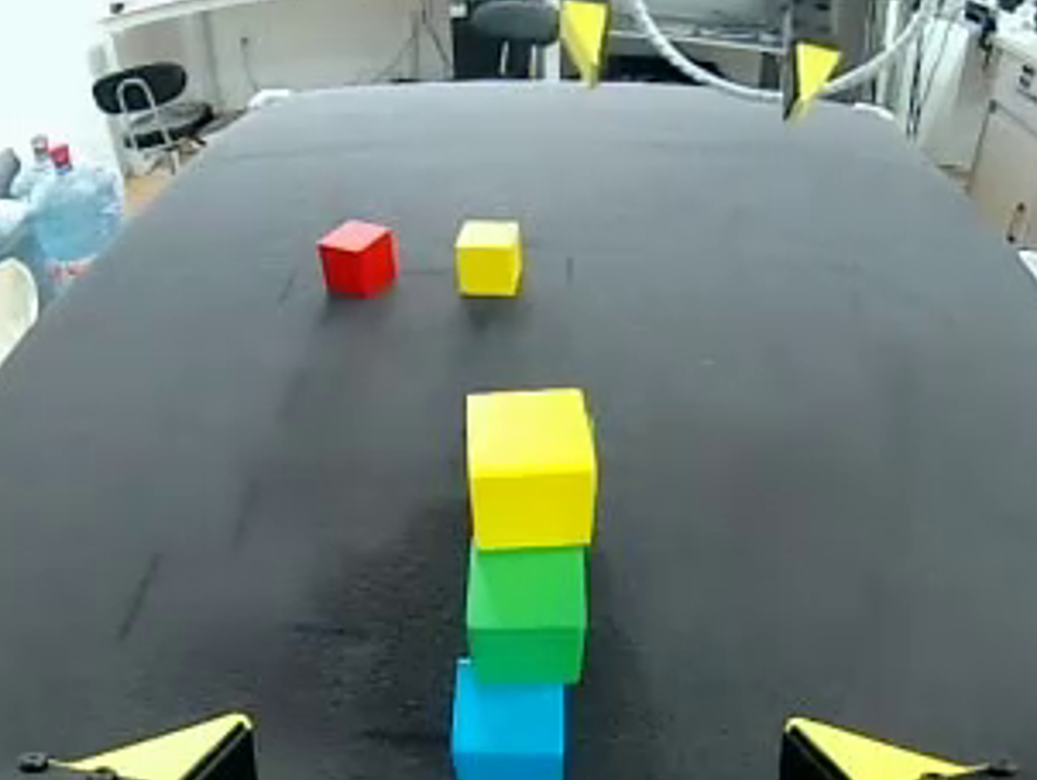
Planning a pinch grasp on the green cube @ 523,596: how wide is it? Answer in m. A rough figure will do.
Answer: 0.03
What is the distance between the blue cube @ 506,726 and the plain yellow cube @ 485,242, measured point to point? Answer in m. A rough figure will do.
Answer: 0.26
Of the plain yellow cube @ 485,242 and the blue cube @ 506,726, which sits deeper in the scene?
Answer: plain yellow cube
